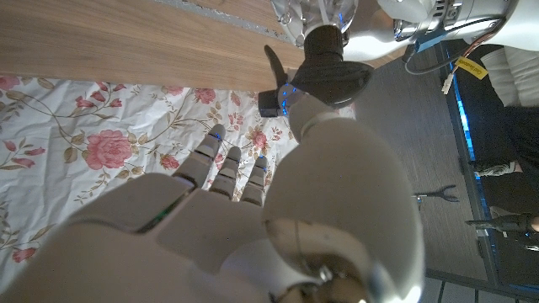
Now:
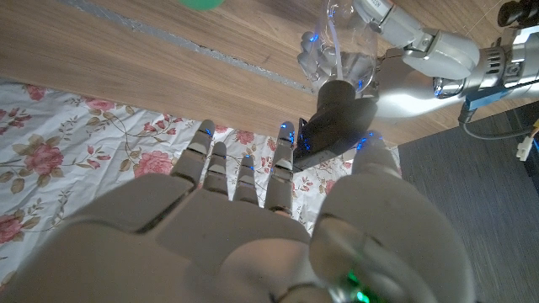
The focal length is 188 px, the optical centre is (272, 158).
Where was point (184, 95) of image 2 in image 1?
[122, 55]
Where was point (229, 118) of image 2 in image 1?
[183, 76]
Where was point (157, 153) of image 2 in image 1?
[106, 133]
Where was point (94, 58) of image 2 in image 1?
out of view
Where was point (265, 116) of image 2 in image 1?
[226, 69]
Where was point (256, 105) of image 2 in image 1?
[214, 57]
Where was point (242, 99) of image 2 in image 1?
[198, 52]
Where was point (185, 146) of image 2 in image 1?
[139, 117]
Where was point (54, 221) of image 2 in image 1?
[1, 239]
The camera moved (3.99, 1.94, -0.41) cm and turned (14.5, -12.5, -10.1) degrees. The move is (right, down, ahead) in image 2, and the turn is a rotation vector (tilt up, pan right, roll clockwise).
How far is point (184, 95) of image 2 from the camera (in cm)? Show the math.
Match in image 1: (122, 55)
Lens distortion: small, but non-square pixels can throw off triangulation
Depth ≈ 44.0 cm
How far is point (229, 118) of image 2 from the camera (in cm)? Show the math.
Match in image 1: (183, 76)
Lens distortion: small, but non-square pixels can throw off triangulation
Depth ≈ 54.1 cm
